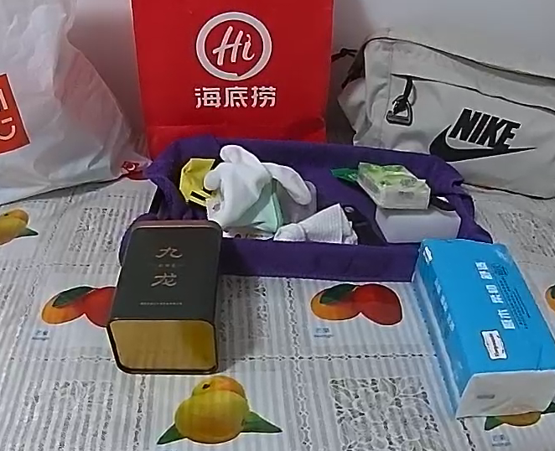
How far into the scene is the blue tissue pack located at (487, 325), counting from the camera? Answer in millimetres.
Depth: 363 millimetres.

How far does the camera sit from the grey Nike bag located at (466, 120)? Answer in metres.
Estimated at 0.615 metres.

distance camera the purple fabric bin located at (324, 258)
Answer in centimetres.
I'd estimate 47.1 centimetres.

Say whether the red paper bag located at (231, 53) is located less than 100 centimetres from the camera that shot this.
yep

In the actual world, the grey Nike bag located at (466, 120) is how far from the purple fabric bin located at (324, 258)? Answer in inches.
The distance is about 11.6 inches.

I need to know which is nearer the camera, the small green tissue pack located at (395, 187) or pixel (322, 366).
Pixel (322, 366) sits closer.

